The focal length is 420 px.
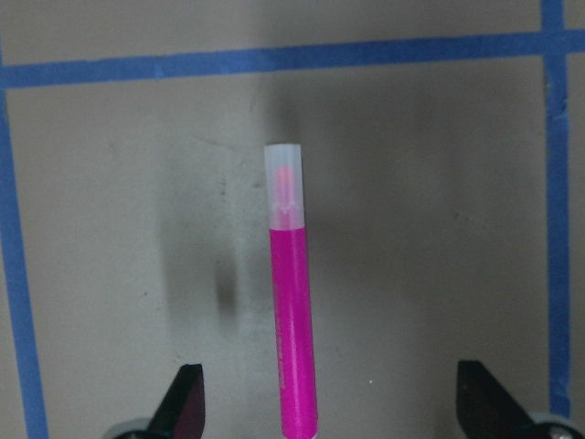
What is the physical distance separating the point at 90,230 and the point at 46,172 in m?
0.032

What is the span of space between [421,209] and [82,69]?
158 mm

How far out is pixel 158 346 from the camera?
0.194 metres

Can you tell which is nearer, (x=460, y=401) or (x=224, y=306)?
(x=460, y=401)

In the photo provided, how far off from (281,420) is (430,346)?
2.92 inches

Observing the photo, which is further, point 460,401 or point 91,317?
point 91,317

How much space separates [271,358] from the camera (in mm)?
196

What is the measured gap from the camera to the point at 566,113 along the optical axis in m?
0.182

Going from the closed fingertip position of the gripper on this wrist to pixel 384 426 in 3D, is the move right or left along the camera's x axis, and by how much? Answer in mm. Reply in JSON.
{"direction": "right", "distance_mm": 29}

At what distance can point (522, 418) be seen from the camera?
0.363 ft

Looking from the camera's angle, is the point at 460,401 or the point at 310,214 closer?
the point at 460,401

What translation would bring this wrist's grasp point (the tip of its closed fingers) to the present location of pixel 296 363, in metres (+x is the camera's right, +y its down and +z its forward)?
(-0.012, 0.003, 0.020)

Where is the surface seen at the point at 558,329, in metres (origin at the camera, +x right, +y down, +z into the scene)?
(0.120, 0.049, 0.192)

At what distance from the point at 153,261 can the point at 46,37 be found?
0.345 feet

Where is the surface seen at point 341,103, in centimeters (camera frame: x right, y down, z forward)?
(2.0, -5.0, 18.2)

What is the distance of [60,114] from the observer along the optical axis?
183 millimetres

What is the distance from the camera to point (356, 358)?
0.630ft

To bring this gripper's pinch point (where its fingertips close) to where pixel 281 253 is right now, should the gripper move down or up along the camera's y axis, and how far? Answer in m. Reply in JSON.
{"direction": "up", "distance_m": 0.044}

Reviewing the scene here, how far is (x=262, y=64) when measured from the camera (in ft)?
0.593

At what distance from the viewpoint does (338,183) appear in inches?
7.28

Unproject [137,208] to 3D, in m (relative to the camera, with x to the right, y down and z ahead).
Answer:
(-0.070, -0.006, 0.188)

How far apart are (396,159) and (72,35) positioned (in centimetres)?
14.8

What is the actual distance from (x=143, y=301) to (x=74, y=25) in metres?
0.122

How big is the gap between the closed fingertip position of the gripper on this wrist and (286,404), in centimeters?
3.6

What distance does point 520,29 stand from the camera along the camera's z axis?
0.586ft
